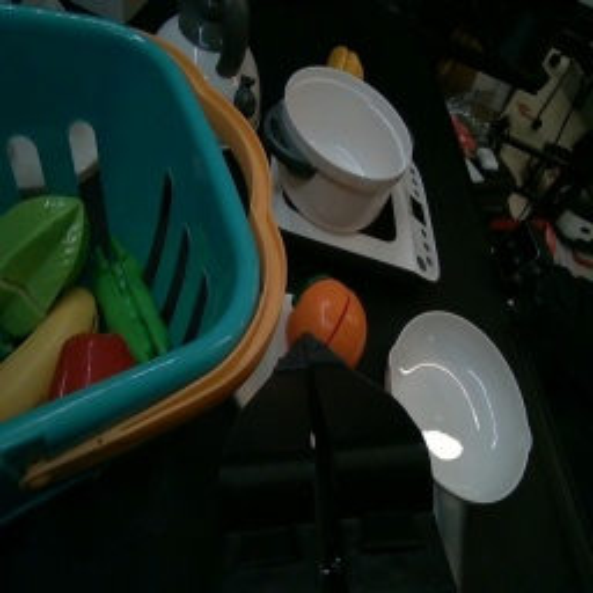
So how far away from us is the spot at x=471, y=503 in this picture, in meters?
0.257 m
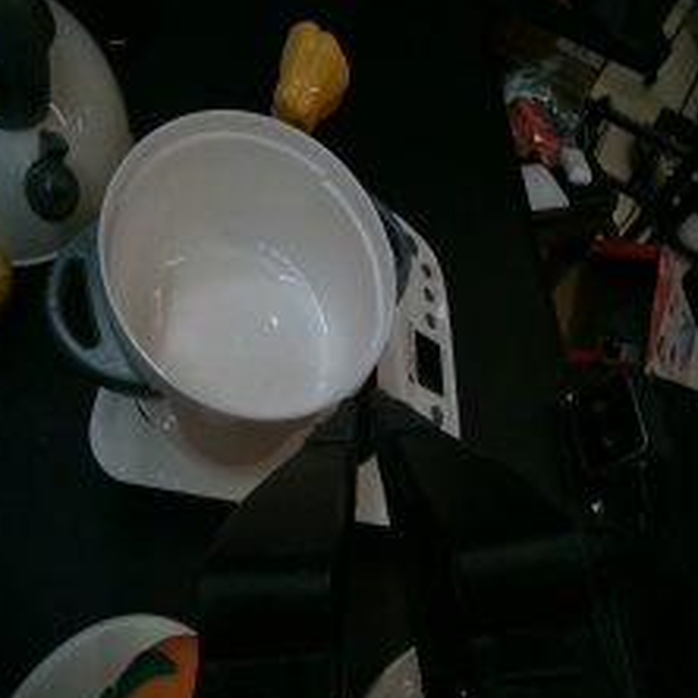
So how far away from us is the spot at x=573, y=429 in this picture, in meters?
0.323 m
